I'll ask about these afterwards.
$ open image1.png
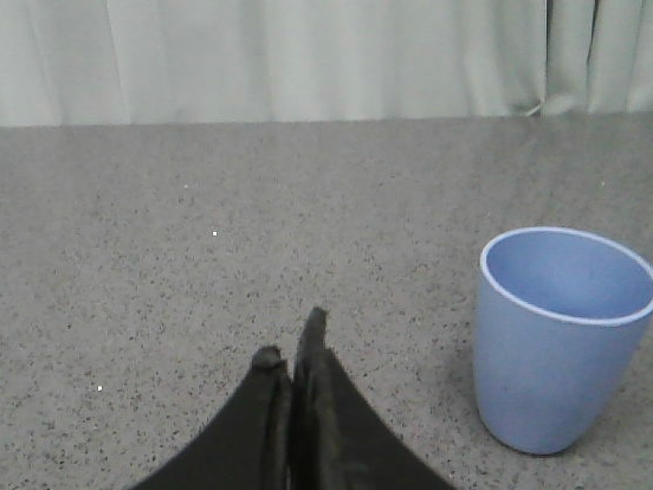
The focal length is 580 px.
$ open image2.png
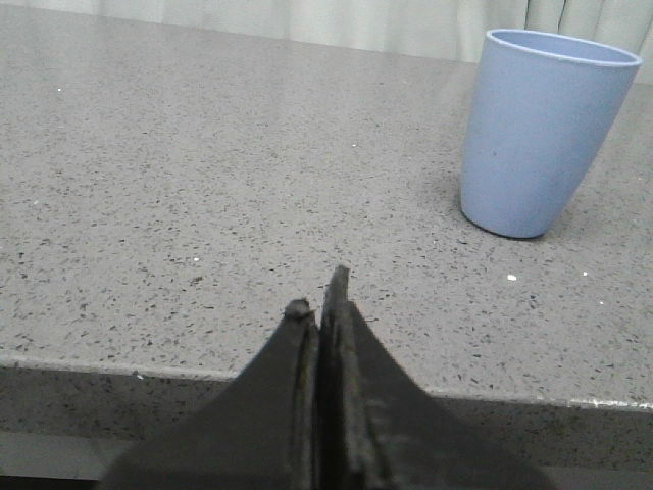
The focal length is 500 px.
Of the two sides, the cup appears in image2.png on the right.
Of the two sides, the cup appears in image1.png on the right.
